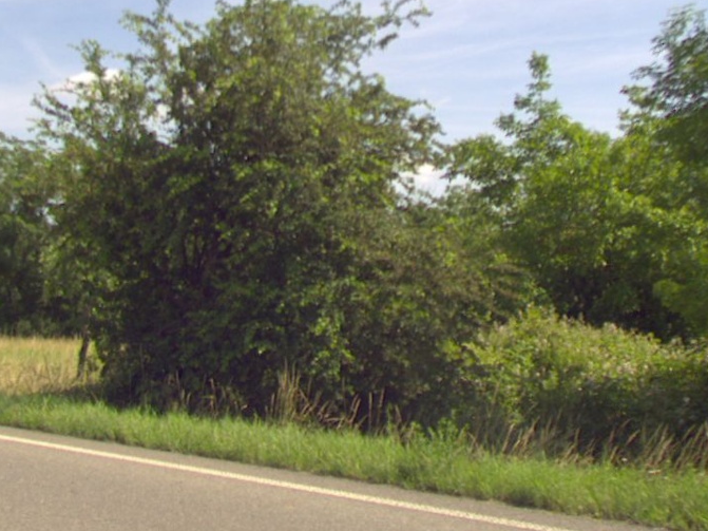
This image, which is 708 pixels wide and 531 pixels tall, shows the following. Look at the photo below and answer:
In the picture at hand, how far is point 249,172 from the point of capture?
1198cm

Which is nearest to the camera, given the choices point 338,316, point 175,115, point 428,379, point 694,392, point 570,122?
point 338,316

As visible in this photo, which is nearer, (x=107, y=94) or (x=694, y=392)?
(x=107, y=94)

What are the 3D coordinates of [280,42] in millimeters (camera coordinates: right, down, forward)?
(-806, -2326, 11264)

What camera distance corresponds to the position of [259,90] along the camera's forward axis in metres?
11.0

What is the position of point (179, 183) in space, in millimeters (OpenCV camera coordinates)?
(-2093, -964, 12451)

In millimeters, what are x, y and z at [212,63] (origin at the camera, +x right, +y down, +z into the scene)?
(-1615, -2232, 11845)

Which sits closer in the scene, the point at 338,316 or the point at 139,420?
the point at 338,316

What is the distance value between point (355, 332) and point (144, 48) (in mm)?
4023

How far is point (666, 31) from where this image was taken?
1249 centimetres

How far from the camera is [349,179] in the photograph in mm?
12118

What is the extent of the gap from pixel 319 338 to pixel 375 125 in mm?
2578

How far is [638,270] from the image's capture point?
25467mm

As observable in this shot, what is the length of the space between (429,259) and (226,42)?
351 cm

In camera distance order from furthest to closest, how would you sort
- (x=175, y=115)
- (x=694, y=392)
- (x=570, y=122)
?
(x=570, y=122) → (x=694, y=392) → (x=175, y=115)

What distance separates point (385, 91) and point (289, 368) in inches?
150

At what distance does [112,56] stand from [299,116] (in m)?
2.75

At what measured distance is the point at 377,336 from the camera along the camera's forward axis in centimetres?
1229

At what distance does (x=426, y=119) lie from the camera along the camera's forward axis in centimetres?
1276

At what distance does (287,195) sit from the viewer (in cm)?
1174

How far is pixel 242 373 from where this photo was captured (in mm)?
12244

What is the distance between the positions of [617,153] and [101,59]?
1416cm
